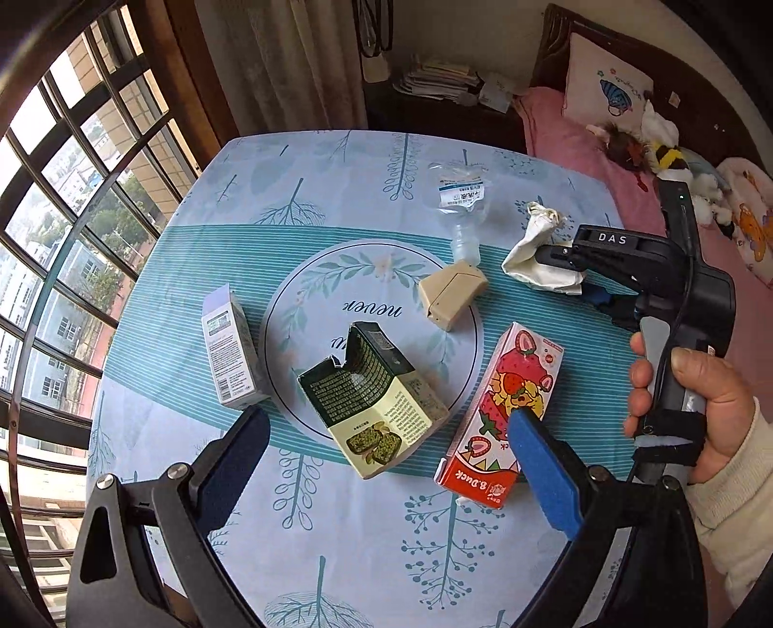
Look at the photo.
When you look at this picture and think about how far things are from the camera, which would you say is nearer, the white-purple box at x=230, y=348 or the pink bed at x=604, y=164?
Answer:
The white-purple box
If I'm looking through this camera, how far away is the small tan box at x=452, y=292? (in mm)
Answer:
Approximately 246 millimetres
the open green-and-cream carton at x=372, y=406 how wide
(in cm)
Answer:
Approximately 7.4 centimetres
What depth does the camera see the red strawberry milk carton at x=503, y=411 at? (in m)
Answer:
Approximately 0.193 metres
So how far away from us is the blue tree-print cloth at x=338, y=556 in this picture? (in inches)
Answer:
Approximately 7.4 inches
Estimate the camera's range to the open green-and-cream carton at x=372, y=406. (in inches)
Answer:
Approximately 8.6 inches
